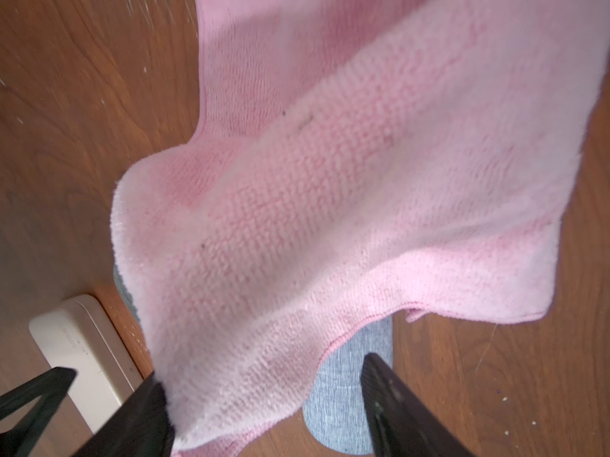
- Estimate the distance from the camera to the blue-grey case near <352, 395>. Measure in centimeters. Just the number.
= 16.1
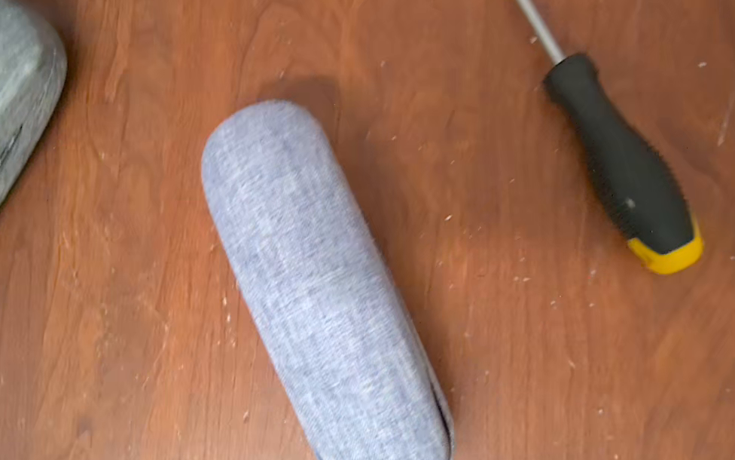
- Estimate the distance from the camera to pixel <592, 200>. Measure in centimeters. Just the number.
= 21.2
